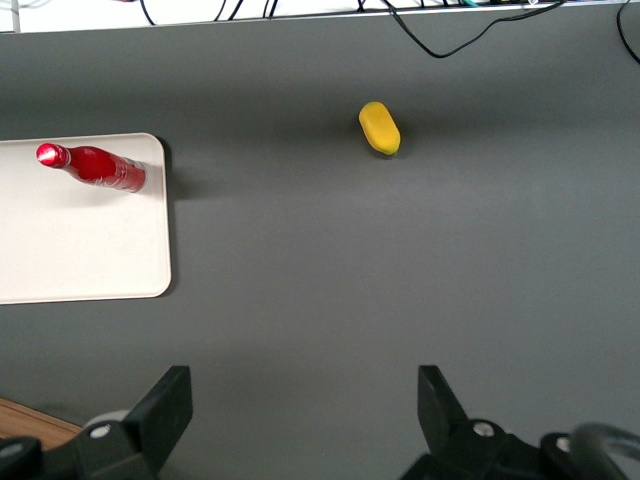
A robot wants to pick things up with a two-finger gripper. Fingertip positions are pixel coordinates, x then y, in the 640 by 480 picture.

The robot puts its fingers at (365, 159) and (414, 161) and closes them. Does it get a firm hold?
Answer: No

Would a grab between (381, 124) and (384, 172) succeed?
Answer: No

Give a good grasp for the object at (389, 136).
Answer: [[352, 143], [396, 108]]

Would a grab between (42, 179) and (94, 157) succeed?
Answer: Yes

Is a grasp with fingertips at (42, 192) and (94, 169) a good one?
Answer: No

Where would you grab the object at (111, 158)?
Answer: [[53, 136], [76, 183]]

